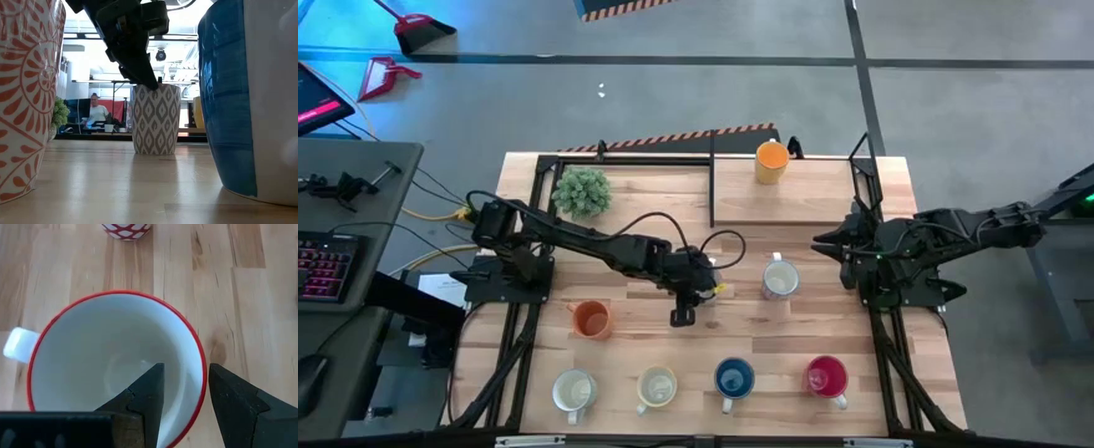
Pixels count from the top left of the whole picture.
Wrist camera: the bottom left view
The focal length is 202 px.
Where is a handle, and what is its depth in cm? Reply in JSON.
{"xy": [19, 343], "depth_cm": 10.3}
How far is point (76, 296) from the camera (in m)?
0.210
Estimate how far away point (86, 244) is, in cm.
22.4
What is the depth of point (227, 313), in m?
0.220
